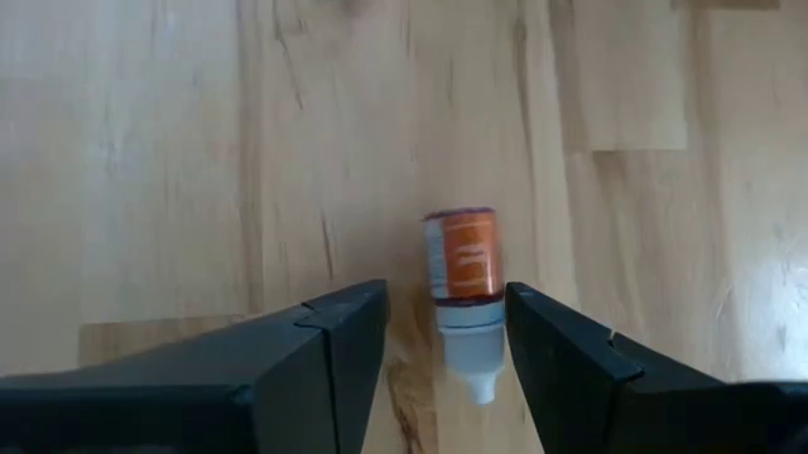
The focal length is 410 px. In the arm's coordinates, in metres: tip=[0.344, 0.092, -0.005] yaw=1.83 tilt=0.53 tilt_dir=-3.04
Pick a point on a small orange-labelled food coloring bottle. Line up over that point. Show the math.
Small orange-labelled food coloring bottle: at (462, 289)
Where the gripper would land: (450, 300)
Gap right in the image ~ 0.002 m
Gap up in the image ~ 0.003 m
Image right, in the arm's axes = (cos(yaw), sin(yaw)) = (cos(1.83), sin(1.83)) = (-0.256, 0.967)
Image up, in the arm's axes = (-sin(yaw), cos(yaw)) = (-0.967, -0.256)
Move = gap right * image right + gap up * image up = 0.002 * (-0.256, 0.967) + 0.003 * (-0.967, -0.256) = (-0.003, 0.001) m
Target = tip + move = (0.344, 0.092) + (-0.003, 0.001) = (0.341, 0.093) m
Distance to move = sqrt((-0.003)**2 + 0.001**2) = 0.003 m
Lined up before the move (within 0.02 m)? 0.003 < 0.02, so yes
